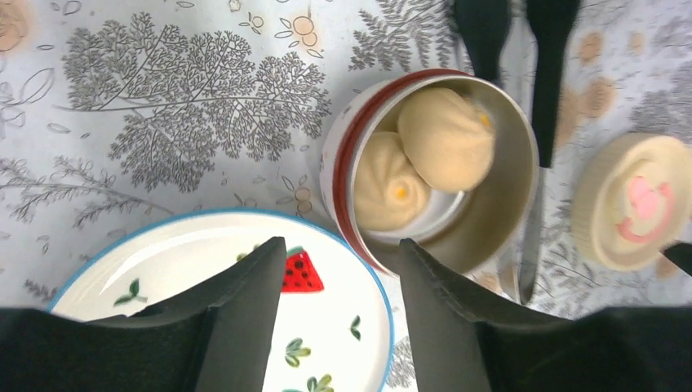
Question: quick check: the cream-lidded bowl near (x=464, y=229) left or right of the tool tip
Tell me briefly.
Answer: My answer: right.

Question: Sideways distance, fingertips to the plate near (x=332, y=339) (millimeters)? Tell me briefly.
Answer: Just about 8 mm left.

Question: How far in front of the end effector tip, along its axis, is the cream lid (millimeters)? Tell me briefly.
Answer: The cream lid is 100 mm ahead.

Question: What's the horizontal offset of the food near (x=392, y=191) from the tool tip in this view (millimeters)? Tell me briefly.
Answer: Maybe 26 mm right.

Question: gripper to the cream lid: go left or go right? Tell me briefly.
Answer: Right, that's it.

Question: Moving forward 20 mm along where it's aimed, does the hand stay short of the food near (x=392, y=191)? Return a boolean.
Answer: True

